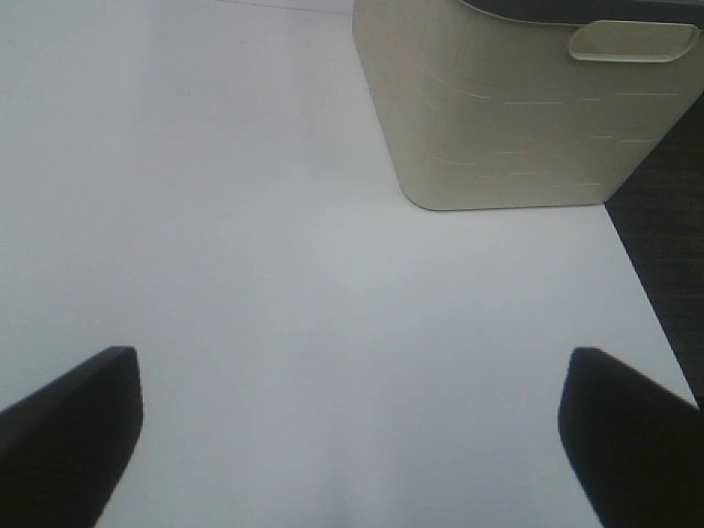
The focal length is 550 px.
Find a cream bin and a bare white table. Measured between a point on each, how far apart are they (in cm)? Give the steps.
Cream bin: at (506, 110), depth ≈ 40.6 cm
Bare white table: at (276, 276), depth ≈ 42.7 cm
Gap in the image plane ≈ 21.2 cm
Depth gap = 42.7 − 40.6 = 2.1 cm
Straight-line distance = √(gap in the image plane² + depth gap²) = √(21.2² + 2.1²) = 21.3 cm
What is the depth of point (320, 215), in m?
0.474
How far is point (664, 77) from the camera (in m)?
0.401
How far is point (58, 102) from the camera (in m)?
0.512
